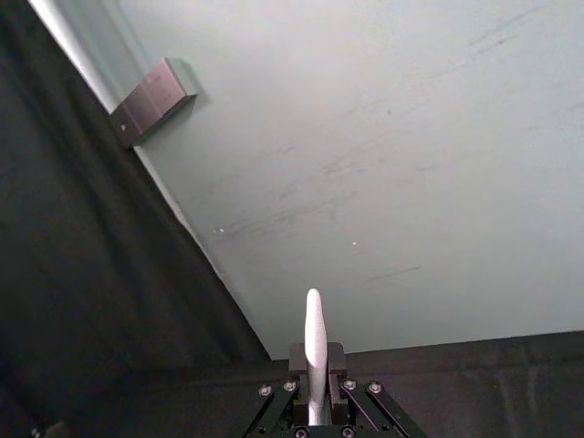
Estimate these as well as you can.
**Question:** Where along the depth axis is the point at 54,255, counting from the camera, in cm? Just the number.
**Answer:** 81.5

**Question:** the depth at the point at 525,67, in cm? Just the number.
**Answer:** 51.5

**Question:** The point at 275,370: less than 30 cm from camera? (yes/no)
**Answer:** no

